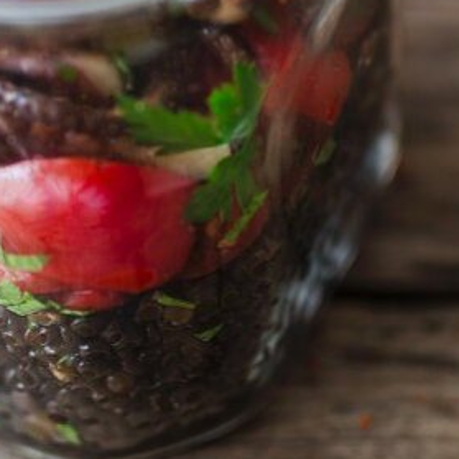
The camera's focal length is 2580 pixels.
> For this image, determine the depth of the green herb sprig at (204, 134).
roughly 38.9 centimetres
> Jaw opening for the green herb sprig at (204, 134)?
roughly 1.9 centimetres
